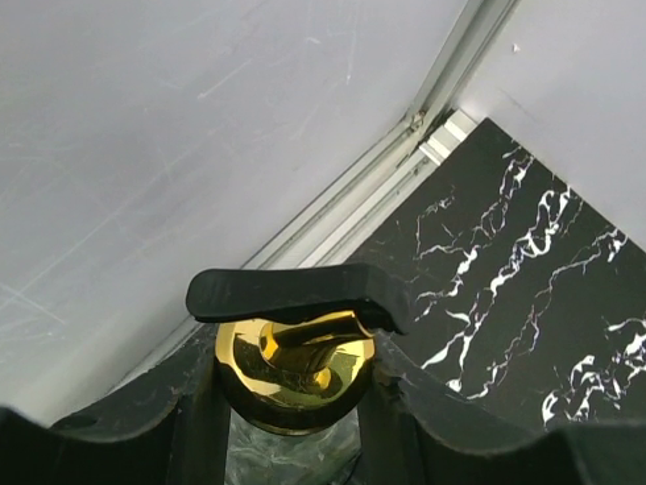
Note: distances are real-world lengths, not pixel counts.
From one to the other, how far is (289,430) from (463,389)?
36.0cm

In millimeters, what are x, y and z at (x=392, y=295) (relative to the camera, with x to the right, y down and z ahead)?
(13, 10, 95)

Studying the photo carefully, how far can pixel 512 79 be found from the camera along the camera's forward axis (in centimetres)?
48.5

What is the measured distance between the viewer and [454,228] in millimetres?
488

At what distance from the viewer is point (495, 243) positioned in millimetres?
489

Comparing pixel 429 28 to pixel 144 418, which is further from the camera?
pixel 429 28

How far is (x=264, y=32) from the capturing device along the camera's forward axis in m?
0.211

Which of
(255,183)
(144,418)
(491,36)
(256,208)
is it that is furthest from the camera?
(491,36)

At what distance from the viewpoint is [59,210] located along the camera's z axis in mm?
186

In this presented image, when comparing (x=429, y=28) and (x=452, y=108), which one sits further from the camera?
(x=452, y=108)

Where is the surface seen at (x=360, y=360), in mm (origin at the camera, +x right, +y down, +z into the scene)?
(8, 25, 107)

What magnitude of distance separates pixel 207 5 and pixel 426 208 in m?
0.351

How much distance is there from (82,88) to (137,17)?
0.027 meters

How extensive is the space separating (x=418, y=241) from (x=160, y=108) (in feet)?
1.069

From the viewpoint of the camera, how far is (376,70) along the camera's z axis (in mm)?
362

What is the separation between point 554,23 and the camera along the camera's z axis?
1.376 ft

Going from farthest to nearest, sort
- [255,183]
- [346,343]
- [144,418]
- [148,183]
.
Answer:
[255,183]
[148,183]
[346,343]
[144,418]

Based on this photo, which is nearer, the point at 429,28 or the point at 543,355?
the point at 429,28

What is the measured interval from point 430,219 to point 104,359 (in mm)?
306

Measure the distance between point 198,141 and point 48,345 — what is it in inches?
5.36

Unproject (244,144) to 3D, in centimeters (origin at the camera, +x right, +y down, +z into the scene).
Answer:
(-4.2, -5.2, 27.6)

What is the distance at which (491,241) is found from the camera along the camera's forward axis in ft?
1.603

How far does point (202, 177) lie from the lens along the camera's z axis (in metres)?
0.263
